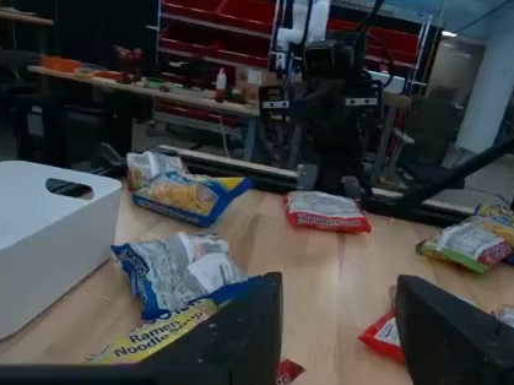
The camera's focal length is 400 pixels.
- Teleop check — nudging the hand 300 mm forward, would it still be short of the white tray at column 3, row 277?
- no
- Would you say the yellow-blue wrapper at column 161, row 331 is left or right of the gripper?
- left
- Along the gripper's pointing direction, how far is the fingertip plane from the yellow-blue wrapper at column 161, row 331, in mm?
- approximately 148 mm
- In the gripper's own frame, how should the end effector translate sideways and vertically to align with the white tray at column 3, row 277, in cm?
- 23.6 cm to the left, 8.0 cm down
